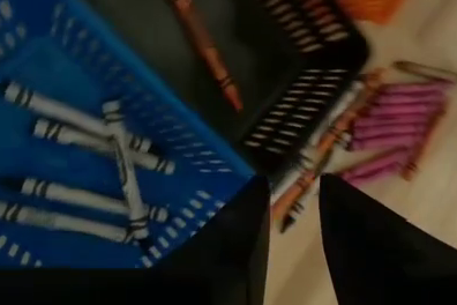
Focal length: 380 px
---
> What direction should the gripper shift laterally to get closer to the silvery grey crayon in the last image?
left
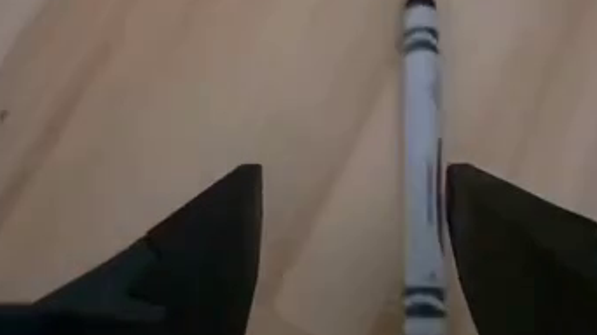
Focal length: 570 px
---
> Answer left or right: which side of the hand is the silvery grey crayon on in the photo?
right
